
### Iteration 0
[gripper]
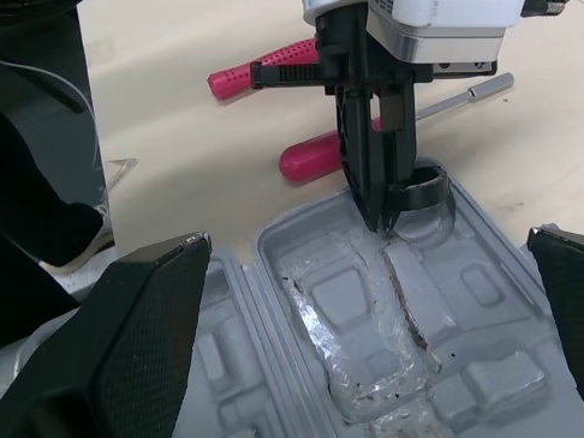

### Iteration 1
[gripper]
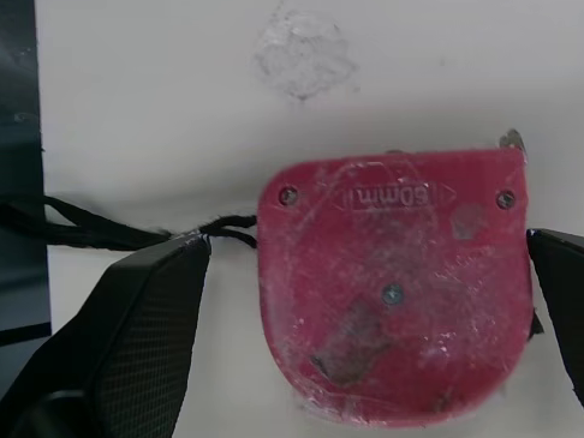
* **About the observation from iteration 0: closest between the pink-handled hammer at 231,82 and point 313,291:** point 313,291
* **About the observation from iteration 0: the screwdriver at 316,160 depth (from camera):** 30 cm
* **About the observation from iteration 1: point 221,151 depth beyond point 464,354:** 3 cm
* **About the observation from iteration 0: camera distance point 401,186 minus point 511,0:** 9 cm
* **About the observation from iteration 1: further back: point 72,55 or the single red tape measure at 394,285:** point 72,55
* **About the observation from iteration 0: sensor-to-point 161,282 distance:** 8 cm
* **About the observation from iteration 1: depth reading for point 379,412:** 9 cm
